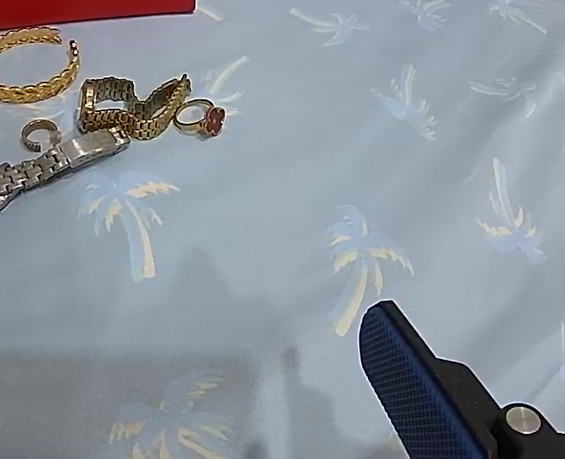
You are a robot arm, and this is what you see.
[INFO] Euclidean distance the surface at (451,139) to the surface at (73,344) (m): 0.205
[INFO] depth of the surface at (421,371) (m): 0.094
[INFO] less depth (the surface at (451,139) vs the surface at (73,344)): surface at (73,344)
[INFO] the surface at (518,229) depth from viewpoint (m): 0.236
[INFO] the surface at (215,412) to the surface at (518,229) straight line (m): 0.163
